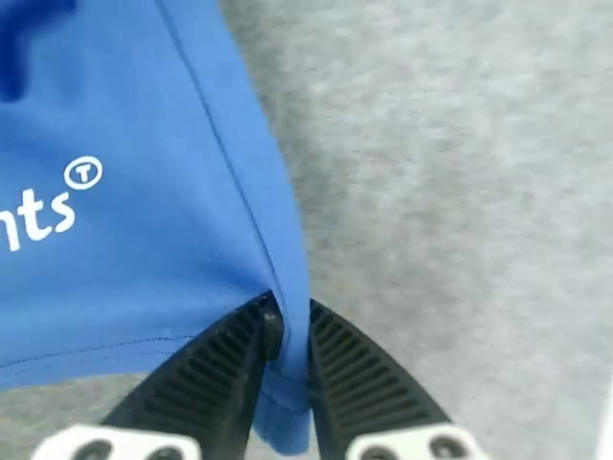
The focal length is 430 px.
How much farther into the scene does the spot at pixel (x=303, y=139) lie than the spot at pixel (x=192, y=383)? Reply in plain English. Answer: Compared with the spot at pixel (x=192, y=383), the spot at pixel (x=303, y=139) is farther from the lens by 12.9 cm.
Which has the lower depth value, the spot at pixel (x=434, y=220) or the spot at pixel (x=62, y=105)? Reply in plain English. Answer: The spot at pixel (x=434, y=220) and the spot at pixel (x=62, y=105) differ in depth, and the closer of them is the spot at pixel (x=62, y=105).
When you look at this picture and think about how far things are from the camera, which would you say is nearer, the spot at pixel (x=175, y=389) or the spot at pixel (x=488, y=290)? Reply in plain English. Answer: Measured from the camera, the closer of the spot at pixel (x=175, y=389) and the spot at pixel (x=488, y=290) is the spot at pixel (x=175, y=389).
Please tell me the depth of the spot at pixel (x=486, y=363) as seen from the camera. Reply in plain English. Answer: Along the camera's viewing axis, the spot at pixel (x=486, y=363) is 31.8 cm out.
